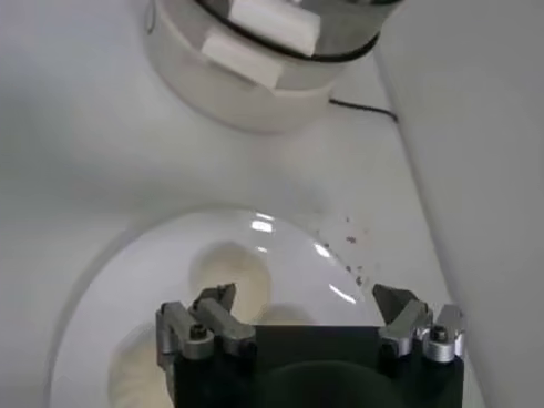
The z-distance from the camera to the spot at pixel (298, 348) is 151 mm.
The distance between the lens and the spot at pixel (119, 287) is 345 mm.
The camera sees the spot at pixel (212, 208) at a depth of 406 mm.
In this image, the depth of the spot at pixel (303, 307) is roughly 399 mm.
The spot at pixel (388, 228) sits 484 mm from the camera.
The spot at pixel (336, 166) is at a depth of 497 mm.
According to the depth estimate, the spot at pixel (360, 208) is 482 mm from the camera.
